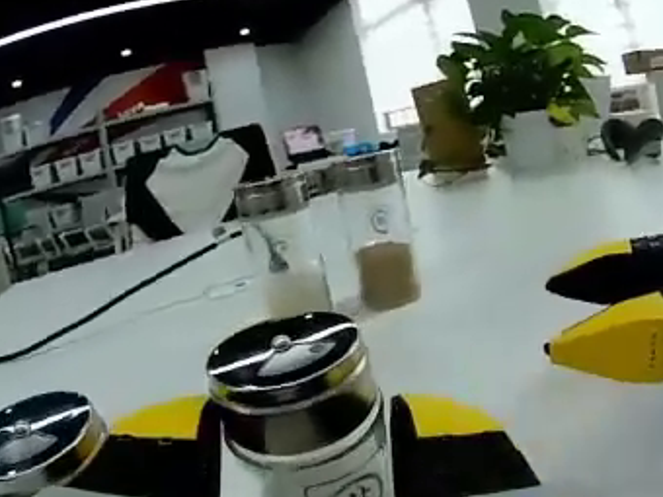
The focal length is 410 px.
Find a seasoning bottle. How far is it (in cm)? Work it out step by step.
Pixel: (371, 203)
Edges: (348, 237), (409, 225)
Size in pixels = √((409 − 348)² + (237 − 225)²) = 62 px
Actual size ≈ 5.0 cm
Distance = focal length × actual size ÷ size in pixels = 410 × 5.0 ÷ 62 = 33.1 cm
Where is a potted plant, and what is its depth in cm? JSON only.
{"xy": [515, 80], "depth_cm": 76.7}
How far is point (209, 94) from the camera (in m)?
4.912
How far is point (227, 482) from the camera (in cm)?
16.3
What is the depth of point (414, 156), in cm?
200.5
